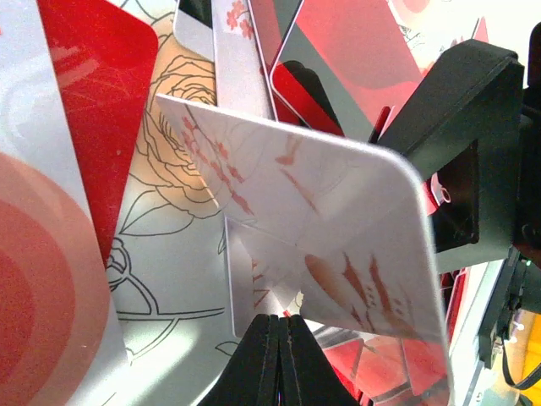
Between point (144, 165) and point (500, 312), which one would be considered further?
point (500, 312)

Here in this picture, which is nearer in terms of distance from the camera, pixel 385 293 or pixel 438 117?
pixel 385 293

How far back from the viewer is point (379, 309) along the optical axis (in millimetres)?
66

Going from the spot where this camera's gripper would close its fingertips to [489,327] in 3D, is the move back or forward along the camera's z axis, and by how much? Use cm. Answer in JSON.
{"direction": "forward", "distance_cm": 24.1}

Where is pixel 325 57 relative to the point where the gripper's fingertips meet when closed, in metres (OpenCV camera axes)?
(0.012, -0.074, 0.004)

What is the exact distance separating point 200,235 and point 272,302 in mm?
32

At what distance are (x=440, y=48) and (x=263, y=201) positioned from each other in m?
0.138

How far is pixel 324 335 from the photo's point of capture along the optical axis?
0.316 ft

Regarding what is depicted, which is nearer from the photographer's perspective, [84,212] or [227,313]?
[84,212]

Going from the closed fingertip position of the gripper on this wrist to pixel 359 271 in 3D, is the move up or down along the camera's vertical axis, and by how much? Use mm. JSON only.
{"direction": "up", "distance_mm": 23}

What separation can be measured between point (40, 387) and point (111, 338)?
13 mm

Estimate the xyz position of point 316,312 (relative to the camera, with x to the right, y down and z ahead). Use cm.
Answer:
(1.1, 2.7, 8.9)

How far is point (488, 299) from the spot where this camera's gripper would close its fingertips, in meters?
0.327

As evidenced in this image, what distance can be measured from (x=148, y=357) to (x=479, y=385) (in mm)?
402

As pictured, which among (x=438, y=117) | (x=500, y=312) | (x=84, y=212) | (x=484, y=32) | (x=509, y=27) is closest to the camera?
(x=84, y=212)

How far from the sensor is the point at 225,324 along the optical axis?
90mm

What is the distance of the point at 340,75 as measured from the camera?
10.5 centimetres

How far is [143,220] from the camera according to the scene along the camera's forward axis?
6.9 cm

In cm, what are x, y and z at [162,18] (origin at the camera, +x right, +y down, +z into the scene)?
(-1.9, -3.3, 6.6)

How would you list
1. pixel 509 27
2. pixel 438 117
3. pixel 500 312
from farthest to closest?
pixel 500 312, pixel 509 27, pixel 438 117

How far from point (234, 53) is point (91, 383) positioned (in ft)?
0.231

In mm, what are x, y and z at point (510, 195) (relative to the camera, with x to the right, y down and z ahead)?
(68, -2, 103)

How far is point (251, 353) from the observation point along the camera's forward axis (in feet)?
0.231

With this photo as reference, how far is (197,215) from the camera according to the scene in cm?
7.8

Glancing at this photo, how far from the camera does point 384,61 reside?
4.84 inches

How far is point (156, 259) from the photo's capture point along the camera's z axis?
7.3cm
